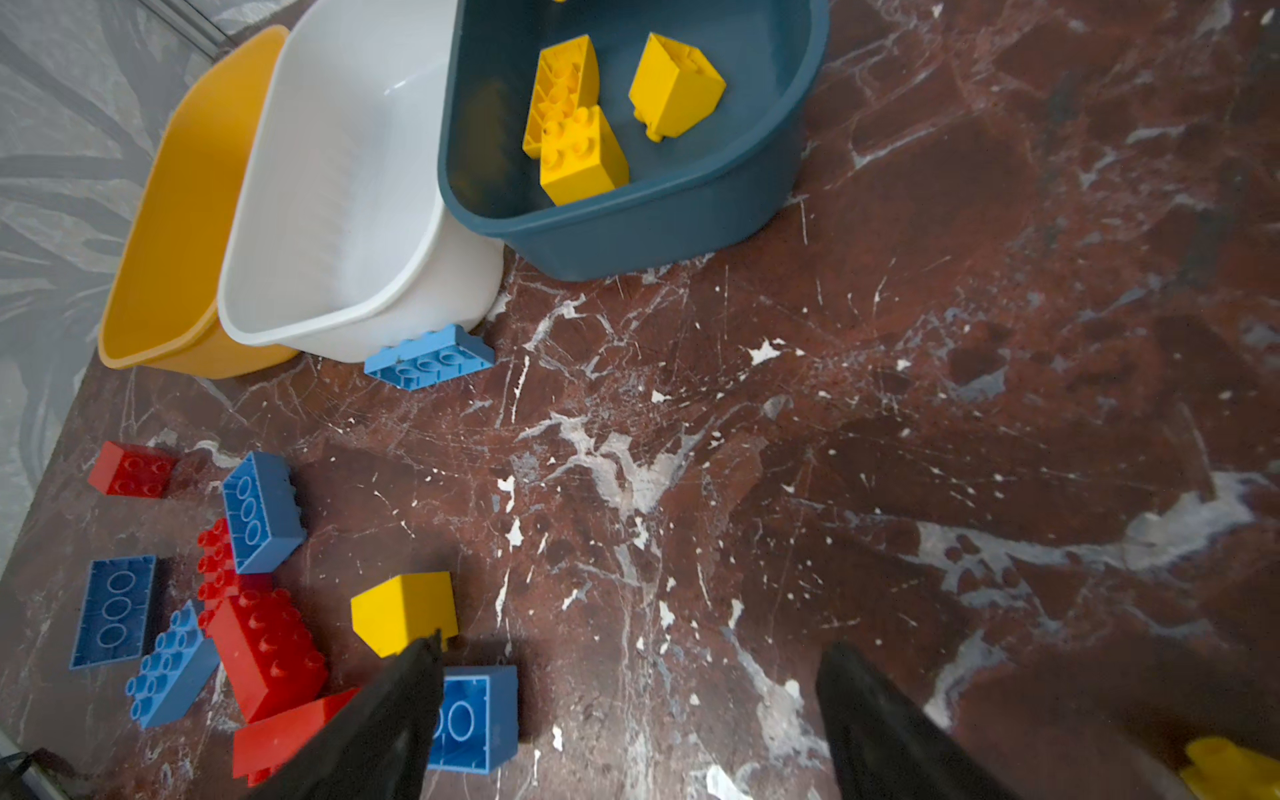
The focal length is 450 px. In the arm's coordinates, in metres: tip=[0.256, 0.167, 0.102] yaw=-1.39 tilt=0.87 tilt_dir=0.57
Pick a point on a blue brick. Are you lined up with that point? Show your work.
Blue brick: pixel (113, 612)
Going straight down, the gripper lands at: (717, 615)
Gap right in the image ≈ -0.413 m
Gap up in the image ≈ -0.010 m
Image right, in the arm's axes = (cos(yaw), sin(yaw)) = (cos(-1.39), sin(-1.39)) = (0.180, -0.984)
Image up, in the arm's axes = (-sin(yaw), cos(yaw)) = (0.984, 0.180)
Move = gap right * image right + gap up * image up = -0.413 * (0.180, -0.984) + (-0.010) * (0.984, 0.180) = (-0.084, 0.405) m
Target = tip + move = (0.256, 0.167) + (-0.084, 0.405) = (0.172, 0.572) m
Length of the move = sqrt((-0.084)^2 + 0.405^2) = 0.414 m
Lined up (within 0.02 m)? 0.414 >= 0.02, so no
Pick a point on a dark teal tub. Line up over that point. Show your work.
Dark teal tub: pixel (713, 179)
Going straight down, the gripper lands at: (717, 615)
Gap right in the image ≈ 0.022 m
Gap up in the image ≈ 0.135 m
Image right, in the arm's axes = (cos(yaw), sin(yaw)) = (cos(-1.39), sin(-1.39)) = (0.180, -0.984)
Image up, in the arm's axes = (-sin(yaw), cos(yaw)) = (0.984, 0.180)
Move = gap right * image right + gap up * image up = 0.022 * (0.180, -0.984) + 0.135 * (0.984, 0.180) = (0.137, 0.003) m
Target = tip + move = (0.256, 0.167) + (0.137, 0.003) = (0.393, 0.170) m
Length of the move = sqrt(0.137^2 + 0.003^2) = 0.137 m
Lined up to begin with (within 0.02 m)? 0.137 >= 0.02, so no
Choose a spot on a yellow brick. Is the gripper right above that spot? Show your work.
Yellow brick: pixel (402, 609)
Going straight down, the gripper lands at: (717, 615)
Gap right in the image ≈ -0.132 m
Gap up in the image ≈ 0.001 m
Image right, in the arm's axes = (cos(yaw), sin(yaw)) = (cos(-1.39), sin(-1.39)) = (0.180, -0.984)
Image up, in the arm's axes = (-sin(yaw), cos(yaw)) = (0.984, 0.180)
Move = gap right * image right + gap up * image up = -0.132 * (0.180, -0.984) + 0.001 * (0.984, 0.180) = (-0.023, 0.130) m
Target = tip + move = (0.256, 0.167) + (-0.023, 0.130) = (0.233, 0.297) m
Length of the move = sqrt((-0.023)^2 + 0.130^2) = 0.132 m
Lined up (within 0.02 m)? 0.132 >= 0.02, so no
